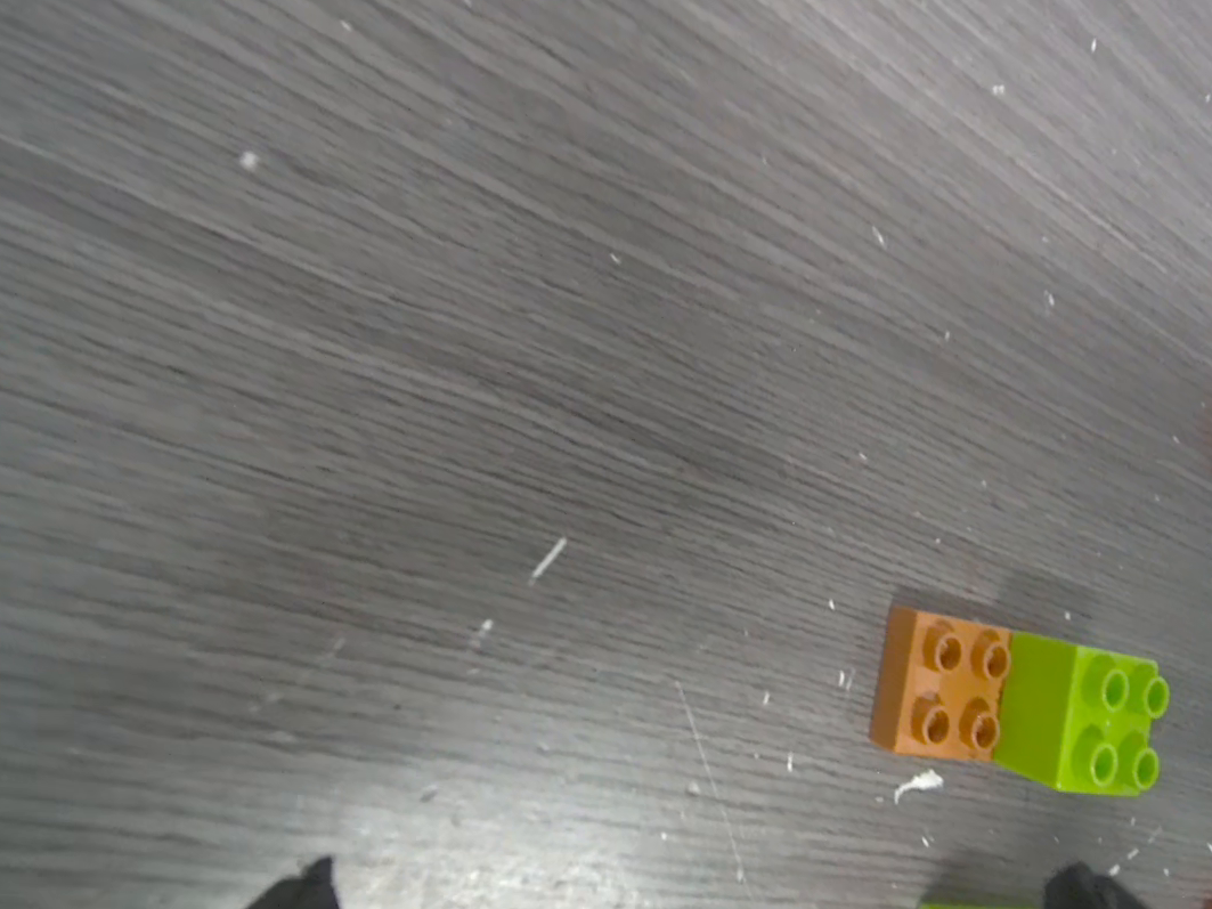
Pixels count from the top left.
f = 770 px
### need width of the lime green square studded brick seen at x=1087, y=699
~1.5 in

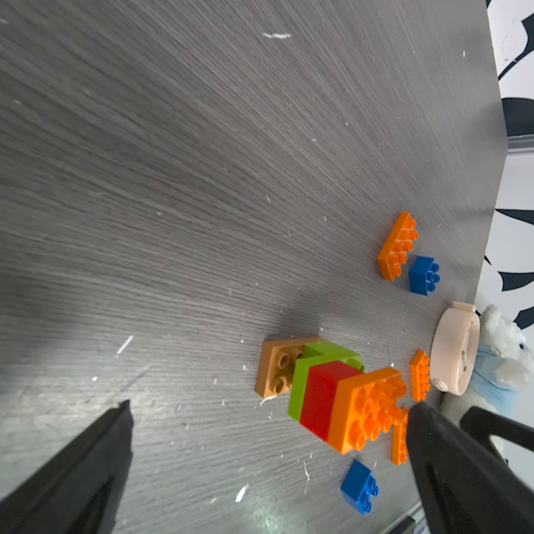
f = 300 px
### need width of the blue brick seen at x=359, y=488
~1.5 in

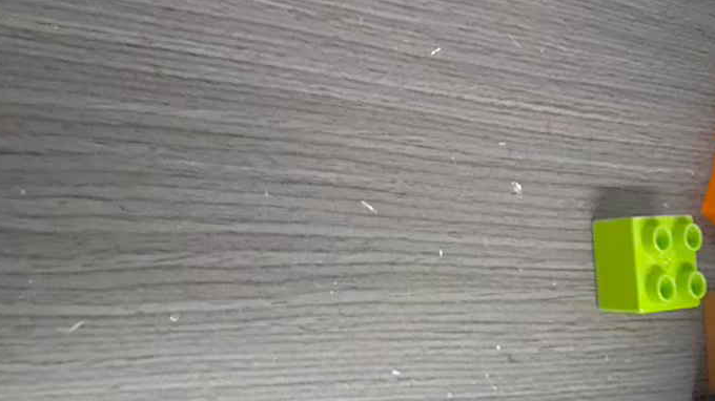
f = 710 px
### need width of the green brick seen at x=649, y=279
~1.5 in

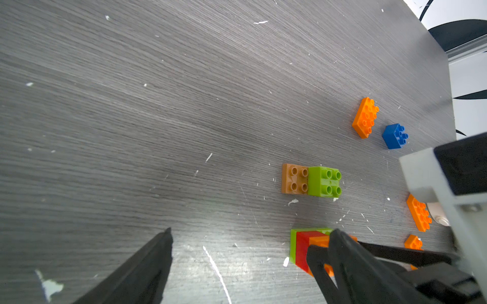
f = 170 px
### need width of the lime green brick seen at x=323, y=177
~1.5 in

